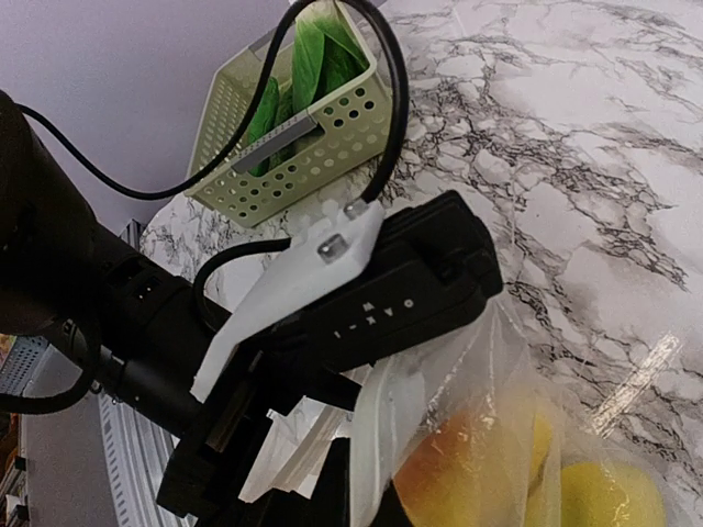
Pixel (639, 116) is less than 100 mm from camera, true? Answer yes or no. No.
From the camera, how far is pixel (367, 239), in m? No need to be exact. Looks like 0.09 m.
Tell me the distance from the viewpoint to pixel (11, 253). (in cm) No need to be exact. Depth: 7 cm.
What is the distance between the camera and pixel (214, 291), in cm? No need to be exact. Looks like 37 cm.
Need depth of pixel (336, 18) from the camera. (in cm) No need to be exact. It's about 37 cm away.
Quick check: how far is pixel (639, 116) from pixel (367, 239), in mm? About 274 mm.
